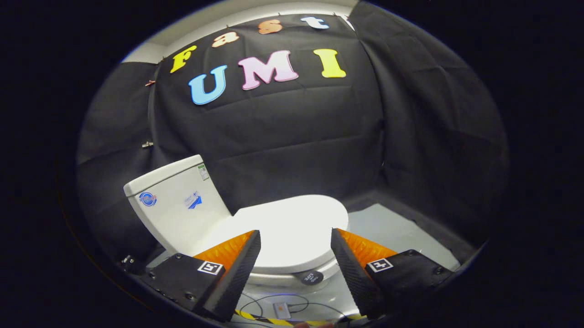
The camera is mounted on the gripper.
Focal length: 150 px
Q1. Where along the depth axis is the point at (309, 166), counting from the camera?
[A] 193.4 cm
[B] 94.1 cm
A1. [B]

Q2. What's the camera depth reading for the point at (177, 131)?
[A] 120.0 cm
[B] 83.1 cm
[C] 57.6 cm
[D] 39.9 cm
A2. [B]

Q3. Depth reading at the point at (363, 191)?
[A] 48.9 cm
[B] 103.8 cm
[C] 220.3 cm
[D] 23.1 cm
A3. [B]

Q4. Estimate the distance from the camera to the point at (339, 92).
[A] 728.9 cm
[B] 164.7 cm
[C] 78.3 cm
[D] 346.5 cm
A4. [C]

Q5. From the camera, how far is the point at (405, 99)?
[A] 28.2 cm
[B] 60.1 cm
A5. [B]

Q6. Checking: how far is the point at (385, 200) from my camera right now?
[A] 12.9 cm
[B] 97.7 cm
[C] 25.3 cm
[D] 49.7 cm
A6. [B]

